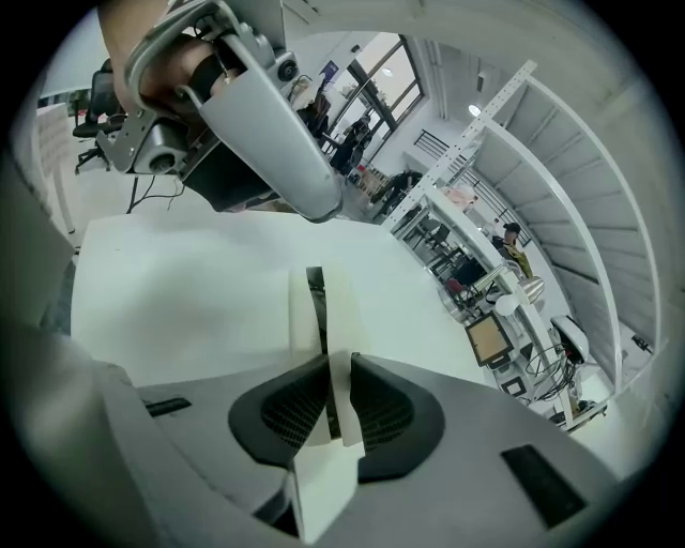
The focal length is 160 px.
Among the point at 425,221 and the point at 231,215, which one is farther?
the point at 425,221

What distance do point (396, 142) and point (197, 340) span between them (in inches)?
262.88

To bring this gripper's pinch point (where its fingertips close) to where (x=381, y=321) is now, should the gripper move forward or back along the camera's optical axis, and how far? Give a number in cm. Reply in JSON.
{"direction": "forward", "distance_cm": 12.5}

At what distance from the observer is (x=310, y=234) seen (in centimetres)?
27.4

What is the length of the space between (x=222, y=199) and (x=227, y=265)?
0.070 m

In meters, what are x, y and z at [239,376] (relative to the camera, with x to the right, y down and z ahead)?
(-0.071, 0.071, 0.090)

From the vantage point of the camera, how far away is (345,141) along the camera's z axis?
3.121m

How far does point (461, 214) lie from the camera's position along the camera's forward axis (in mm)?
535

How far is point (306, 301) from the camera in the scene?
157mm

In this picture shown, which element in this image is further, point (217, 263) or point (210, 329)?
point (217, 263)

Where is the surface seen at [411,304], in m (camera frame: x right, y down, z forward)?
(0.150, 0.067, 0.333)

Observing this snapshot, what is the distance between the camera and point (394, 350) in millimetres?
205

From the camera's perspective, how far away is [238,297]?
128 mm

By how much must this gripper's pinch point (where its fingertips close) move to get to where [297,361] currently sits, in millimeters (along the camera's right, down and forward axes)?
(-29, 17, 12)

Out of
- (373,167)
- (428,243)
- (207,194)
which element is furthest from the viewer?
(373,167)

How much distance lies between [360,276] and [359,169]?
217.93 inches

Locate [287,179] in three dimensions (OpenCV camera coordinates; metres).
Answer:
(-0.024, -0.041, 0.062)

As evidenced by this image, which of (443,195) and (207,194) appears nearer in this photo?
(207,194)

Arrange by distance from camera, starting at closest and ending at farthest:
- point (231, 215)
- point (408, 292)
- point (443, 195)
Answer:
point (231, 215)
point (408, 292)
point (443, 195)

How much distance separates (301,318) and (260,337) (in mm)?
40

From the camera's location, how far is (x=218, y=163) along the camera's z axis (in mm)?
78

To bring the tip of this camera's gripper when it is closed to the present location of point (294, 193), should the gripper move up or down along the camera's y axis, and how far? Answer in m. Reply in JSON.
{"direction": "up", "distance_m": 0.089}

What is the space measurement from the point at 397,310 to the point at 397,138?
6.584 metres

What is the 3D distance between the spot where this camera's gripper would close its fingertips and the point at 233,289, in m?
0.101

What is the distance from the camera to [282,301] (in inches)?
6.05

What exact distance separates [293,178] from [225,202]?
7.0 cm

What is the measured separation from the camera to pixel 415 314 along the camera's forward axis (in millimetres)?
317
